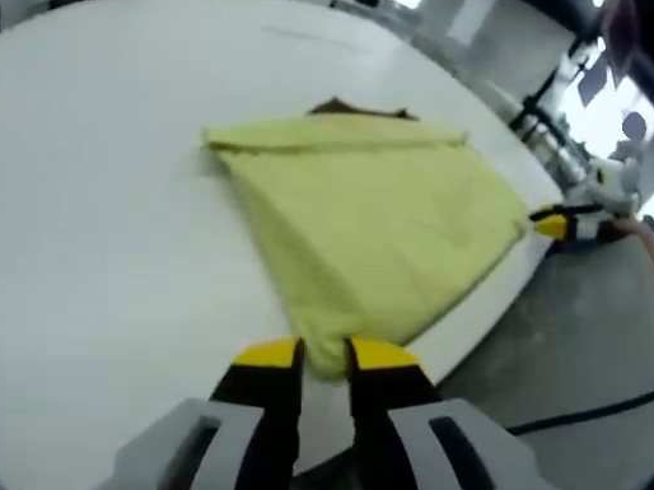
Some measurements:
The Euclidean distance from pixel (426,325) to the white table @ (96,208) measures 221 millimetres.
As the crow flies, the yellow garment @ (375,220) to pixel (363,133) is 102 millimetres.
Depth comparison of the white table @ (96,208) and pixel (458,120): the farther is pixel (458,120).
